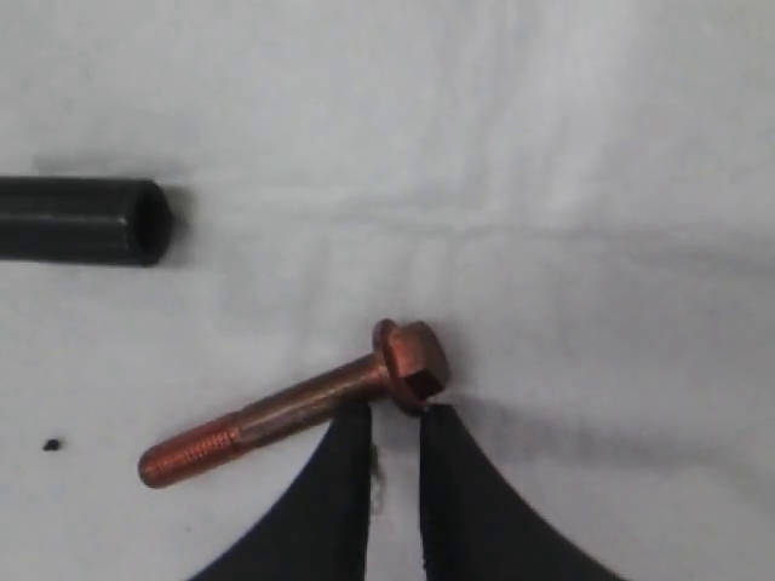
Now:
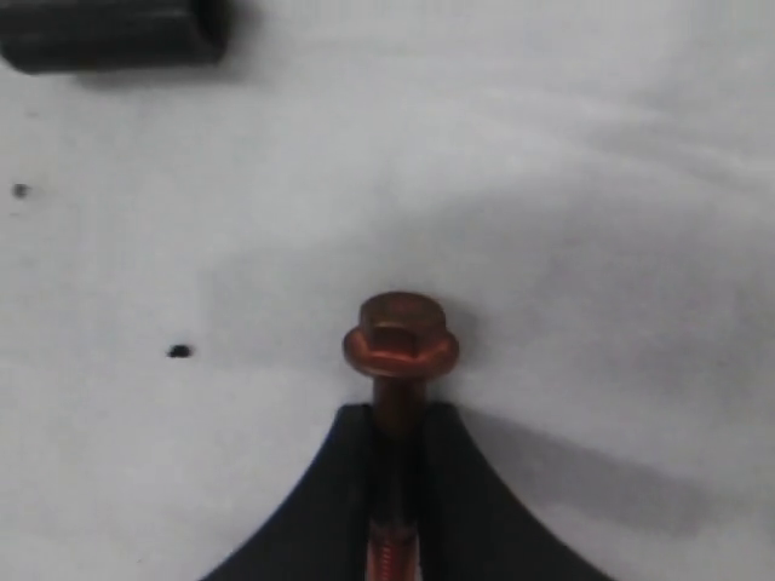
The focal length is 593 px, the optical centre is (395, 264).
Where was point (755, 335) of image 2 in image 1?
[471, 363]
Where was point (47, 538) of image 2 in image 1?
out of view
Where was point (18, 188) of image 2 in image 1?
out of view
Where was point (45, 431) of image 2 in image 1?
out of view
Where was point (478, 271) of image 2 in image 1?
[252, 348]
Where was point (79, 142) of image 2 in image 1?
out of view
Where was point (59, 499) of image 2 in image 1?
out of view
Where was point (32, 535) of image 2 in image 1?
out of view
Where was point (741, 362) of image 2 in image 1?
[468, 387]
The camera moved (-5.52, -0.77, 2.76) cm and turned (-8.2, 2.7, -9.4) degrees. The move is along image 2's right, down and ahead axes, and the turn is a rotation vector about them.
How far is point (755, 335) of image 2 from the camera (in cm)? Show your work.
In image 1: (471, 363)
Lens distortion: small
Without the rotation = (471, 363) rotated by (8.2, -2.7, 9.4) degrees = (432, 286)
Shift in x = 432 - 755 = -323 px
Pixels from centre = 432 - 395 = 37 px
Depth = (focal length × move right - pixels from centre × move ahead) / shift = (593 × (-5.52) - 37 × 2.76) / (-323) = (-3273.36 - 102.12) / (-323) = -3375.48 / (-323) = 10.5 cm
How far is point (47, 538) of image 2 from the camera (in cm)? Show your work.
In image 1: out of view, so can't triangulate
Depth ≈ 13.3 cm
